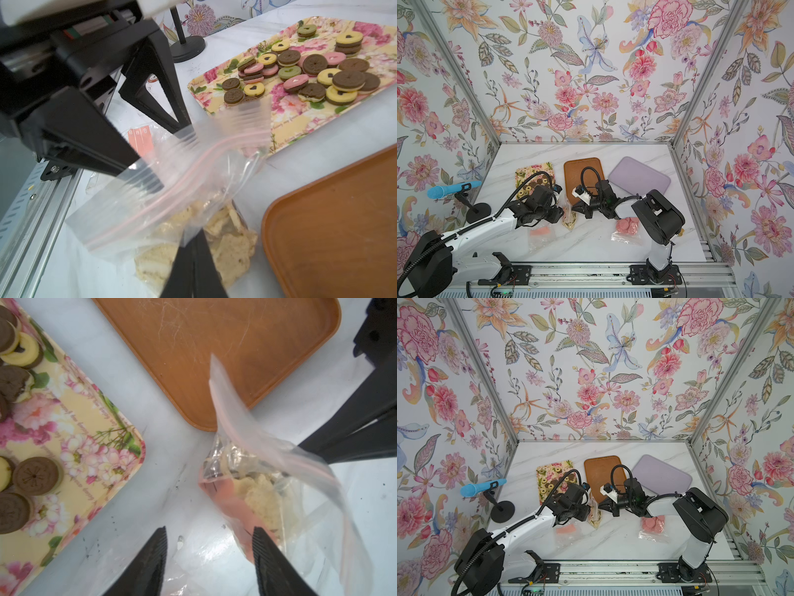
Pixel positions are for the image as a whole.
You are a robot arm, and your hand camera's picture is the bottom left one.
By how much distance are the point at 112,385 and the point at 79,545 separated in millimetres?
140

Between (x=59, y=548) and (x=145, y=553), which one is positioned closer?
(x=145, y=553)

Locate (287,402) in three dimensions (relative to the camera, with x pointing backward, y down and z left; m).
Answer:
(-0.177, -0.047, -0.100)

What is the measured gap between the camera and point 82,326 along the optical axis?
6.79 inches

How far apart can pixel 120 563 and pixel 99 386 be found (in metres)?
0.156

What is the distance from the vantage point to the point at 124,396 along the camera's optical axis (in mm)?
169

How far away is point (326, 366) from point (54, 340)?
28.9 cm

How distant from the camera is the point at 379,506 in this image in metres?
0.174

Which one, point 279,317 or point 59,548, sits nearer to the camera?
point 59,548

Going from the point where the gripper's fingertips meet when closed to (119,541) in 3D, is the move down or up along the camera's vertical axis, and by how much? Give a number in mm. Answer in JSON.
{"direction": "down", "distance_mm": 32}

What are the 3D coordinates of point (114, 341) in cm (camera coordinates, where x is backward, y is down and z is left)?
(-17.3, -10.0, 8.4)

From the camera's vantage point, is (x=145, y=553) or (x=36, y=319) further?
(x=36, y=319)

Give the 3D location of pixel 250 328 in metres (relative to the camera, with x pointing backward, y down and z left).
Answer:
(-0.178, -0.123, -0.058)

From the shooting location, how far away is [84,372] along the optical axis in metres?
0.170

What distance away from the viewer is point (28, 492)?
14.9 cm

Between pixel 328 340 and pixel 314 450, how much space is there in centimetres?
18.9

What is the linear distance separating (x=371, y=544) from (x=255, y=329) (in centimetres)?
25.6

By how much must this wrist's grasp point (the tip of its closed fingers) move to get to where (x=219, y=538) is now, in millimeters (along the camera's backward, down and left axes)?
(-68, 35, -13)

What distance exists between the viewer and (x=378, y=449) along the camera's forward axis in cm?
6.4

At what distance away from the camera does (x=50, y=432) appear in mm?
162

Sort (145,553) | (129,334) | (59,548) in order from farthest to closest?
(129,334) > (59,548) > (145,553)

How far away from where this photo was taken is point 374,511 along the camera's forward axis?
0.569 feet

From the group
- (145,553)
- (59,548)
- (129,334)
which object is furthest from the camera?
(129,334)

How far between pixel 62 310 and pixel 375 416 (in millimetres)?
262

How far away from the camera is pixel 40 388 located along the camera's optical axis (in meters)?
0.165

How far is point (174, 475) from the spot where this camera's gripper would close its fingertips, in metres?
0.080

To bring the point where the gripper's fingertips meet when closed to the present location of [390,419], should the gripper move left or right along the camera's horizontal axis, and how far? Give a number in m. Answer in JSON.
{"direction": "right", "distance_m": 0.070}
